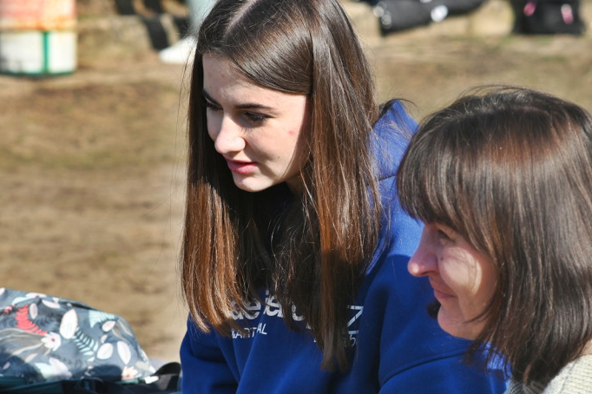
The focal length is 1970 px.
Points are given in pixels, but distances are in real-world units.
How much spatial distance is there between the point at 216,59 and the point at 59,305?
180 cm

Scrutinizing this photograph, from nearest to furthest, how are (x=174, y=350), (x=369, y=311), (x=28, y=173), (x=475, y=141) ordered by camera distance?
1. (x=475, y=141)
2. (x=369, y=311)
3. (x=174, y=350)
4. (x=28, y=173)

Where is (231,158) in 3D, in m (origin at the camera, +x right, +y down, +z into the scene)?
(-0.12, -0.07, 3.65)

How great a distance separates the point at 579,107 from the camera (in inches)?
108

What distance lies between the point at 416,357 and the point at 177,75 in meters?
10.6

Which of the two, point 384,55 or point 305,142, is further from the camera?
point 384,55

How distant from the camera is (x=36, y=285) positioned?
28.0ft

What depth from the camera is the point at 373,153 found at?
357 cm

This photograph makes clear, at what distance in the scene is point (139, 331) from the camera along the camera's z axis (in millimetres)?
7783

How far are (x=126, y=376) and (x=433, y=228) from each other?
2522 mm

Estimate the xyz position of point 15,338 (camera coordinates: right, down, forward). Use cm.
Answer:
(-71, 36, 497)

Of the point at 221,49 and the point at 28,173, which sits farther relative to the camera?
the point at 28,173

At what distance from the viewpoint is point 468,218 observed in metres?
2.52

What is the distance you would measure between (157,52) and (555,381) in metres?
12.8

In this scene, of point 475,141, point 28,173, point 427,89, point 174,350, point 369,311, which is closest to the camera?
point 475,141

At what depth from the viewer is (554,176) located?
248cm

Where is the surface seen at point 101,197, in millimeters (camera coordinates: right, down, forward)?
(-1055, 2, 10721)

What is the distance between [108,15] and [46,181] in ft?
15.0

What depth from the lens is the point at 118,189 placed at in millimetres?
10977

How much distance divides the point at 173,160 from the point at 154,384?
677cm

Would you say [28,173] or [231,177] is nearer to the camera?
[231,177]

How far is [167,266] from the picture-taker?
361 inches

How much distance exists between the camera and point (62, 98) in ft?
43.3
